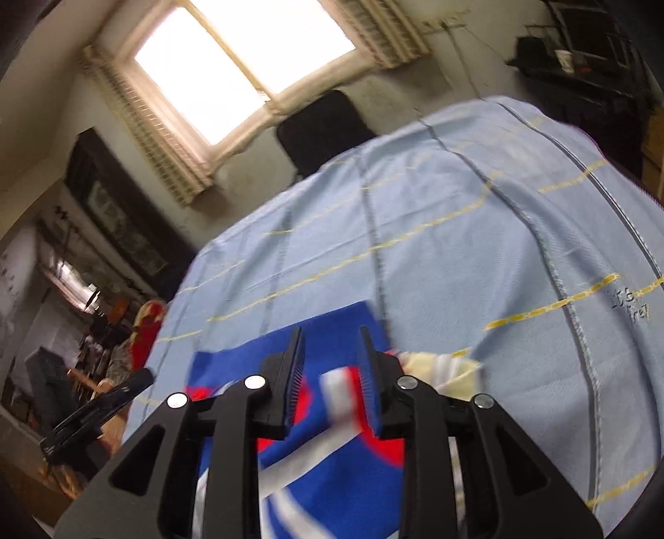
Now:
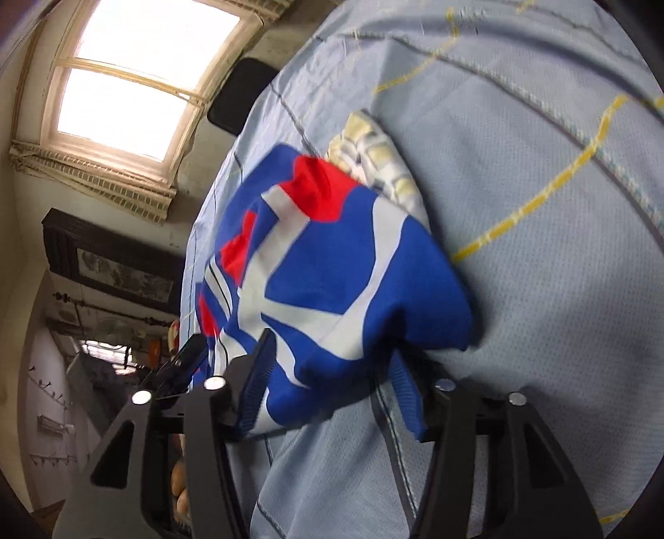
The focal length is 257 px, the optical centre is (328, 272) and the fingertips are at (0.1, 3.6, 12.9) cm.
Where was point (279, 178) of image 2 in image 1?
[347, 353]
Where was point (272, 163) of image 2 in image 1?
[345, 320]
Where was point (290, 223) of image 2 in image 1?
[336, 432]
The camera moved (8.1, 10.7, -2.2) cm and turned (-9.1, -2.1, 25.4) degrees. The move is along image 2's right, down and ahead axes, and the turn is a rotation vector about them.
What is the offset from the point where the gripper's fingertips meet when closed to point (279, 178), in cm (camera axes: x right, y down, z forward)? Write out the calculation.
In image 1: (347, 353)
Lens distortion: too large to triangulate
Depth ≈ 20.8 cm
Right of the camera ≈ -4.3 cm
Down from the camera ≈ -8.2 cm
From the fingertips = (right, down, depth) - fingertips = (-4.3, -8.2, 20.8) - (0.1, 3.6, 12.9) = (-4.4, -11.8, 7.9) cm
If I closed now, would that point be between the fingertips? no
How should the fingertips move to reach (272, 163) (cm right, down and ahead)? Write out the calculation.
In image 1: (345, 320)
Lens distortion: too large to triangulate
Depth ≈ 22.0 cm
Right of the camera ≈ -5.2 cm
Down from the camera ≈ -10.3 cm
From the fingertips = (right, down, depth) - fingertips = (-5.2, -10.3, 22.0) - (0.1, 3.6, 12.9) = (-5.3, -13.9, 9.1) cm
If I closed now, would that point be between the fingertips? no
